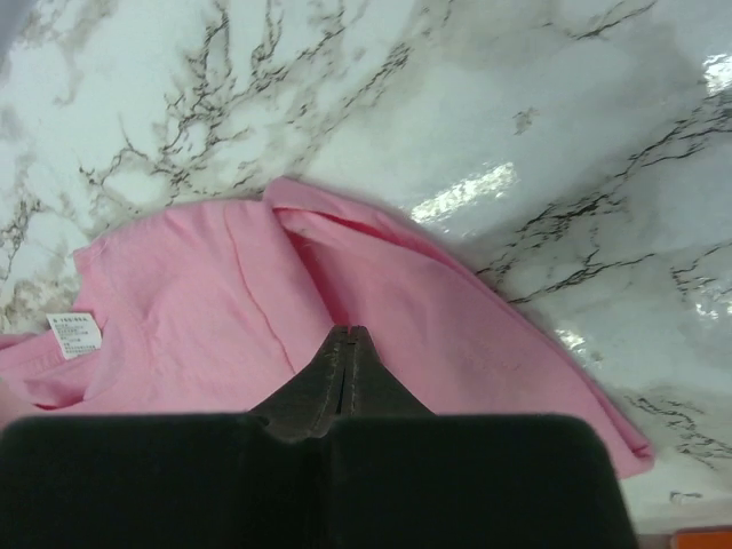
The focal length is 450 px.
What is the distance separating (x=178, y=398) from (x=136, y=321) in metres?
0.06

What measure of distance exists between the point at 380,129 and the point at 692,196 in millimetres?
102

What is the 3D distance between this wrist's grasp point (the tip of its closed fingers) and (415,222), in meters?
0.05

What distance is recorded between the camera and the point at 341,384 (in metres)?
0.09

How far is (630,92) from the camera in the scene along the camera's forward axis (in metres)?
0.13

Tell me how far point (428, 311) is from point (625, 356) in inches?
2.74

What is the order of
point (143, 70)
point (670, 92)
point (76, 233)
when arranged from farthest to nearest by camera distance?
1. point (76, 233)
2. point (143, 70)
3. point (670, 92)

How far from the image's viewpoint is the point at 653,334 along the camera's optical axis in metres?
0.14

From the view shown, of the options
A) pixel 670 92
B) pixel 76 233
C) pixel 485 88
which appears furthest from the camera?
pixel 76 233

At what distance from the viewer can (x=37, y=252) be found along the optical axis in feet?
1.07

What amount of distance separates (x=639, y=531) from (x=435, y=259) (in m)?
0.13

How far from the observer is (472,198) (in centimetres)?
15.9

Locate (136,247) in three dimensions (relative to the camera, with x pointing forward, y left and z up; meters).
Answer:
(0.241, 0.125, 0.016)

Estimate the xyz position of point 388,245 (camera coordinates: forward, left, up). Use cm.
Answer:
(16.8, -0.7, 1.2)

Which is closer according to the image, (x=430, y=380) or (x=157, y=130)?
(x=430, y=380)

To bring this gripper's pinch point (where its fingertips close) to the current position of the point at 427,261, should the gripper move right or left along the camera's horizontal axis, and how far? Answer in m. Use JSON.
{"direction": "right", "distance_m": 0.027}

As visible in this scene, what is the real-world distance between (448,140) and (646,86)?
0.06m

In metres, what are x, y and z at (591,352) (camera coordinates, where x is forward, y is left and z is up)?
(0.157, -0.079, -0.027)

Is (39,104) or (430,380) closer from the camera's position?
(430,380)

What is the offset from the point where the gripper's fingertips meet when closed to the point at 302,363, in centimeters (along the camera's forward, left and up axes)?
(5.6, 2.4, -2.0)

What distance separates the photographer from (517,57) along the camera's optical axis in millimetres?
137

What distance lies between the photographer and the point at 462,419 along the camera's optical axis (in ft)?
0.11

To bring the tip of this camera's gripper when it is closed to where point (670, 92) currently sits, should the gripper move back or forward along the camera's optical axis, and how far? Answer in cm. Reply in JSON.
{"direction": "back", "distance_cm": 2.7}

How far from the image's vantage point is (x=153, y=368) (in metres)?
0.29

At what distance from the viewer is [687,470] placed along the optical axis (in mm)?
155

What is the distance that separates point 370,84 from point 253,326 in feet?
0.41
